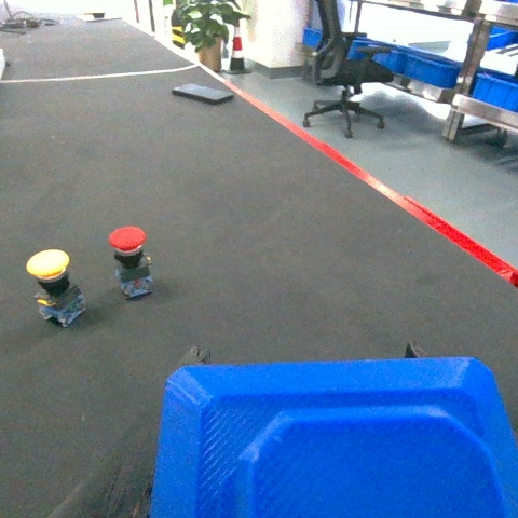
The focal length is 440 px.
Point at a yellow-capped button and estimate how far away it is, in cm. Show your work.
Location: (46, 264)
Opposite edges: (27, 264), (68, 264)
Size in the image = 68 - 27 = 41 px
Actual size ≈ 3.9 cm
Depth = focal length · actual size / size in the image = 440 · 3.9 / 41 = 41.9 cm
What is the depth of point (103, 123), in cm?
100.2
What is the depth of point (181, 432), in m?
0.07
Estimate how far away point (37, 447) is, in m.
0.36
